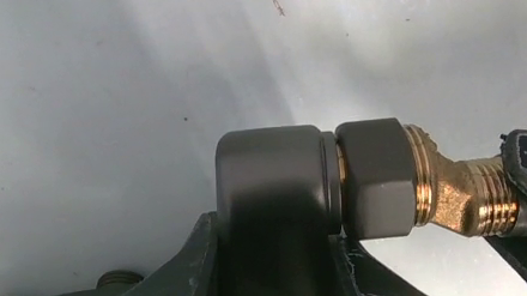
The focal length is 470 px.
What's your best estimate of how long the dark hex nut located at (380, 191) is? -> 1.1 in
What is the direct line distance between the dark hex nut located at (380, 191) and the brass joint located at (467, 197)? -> 0.9 in
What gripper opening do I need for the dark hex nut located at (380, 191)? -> 0.6 in
